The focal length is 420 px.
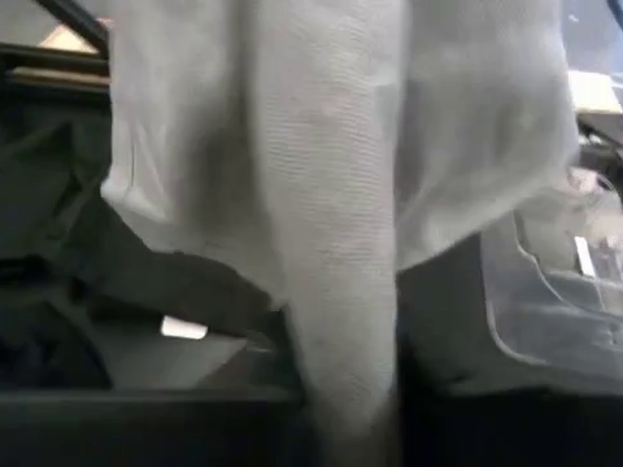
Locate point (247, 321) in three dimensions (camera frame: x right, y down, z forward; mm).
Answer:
(-50, 67, 325)

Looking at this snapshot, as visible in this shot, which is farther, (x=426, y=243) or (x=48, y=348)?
(x=48, y=348)

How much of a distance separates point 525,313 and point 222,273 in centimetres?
24.4

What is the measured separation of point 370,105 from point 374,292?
1.25 inches

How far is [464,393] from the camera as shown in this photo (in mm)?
57

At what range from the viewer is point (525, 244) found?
384 mm

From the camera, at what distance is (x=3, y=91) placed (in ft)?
1.603

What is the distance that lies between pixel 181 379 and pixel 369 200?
28.0 cm

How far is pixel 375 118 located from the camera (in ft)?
0.236

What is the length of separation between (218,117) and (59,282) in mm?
291

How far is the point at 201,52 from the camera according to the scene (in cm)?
8.5

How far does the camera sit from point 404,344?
74mm

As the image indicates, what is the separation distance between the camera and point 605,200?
1.394 feet

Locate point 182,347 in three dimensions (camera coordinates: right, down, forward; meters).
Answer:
(-0.098, 0.086, 0.320)

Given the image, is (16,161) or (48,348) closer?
(48,348)

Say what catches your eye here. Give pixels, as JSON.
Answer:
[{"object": "clear plastic bin", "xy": [582, 305]}]

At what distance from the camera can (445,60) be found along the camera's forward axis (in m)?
0.090
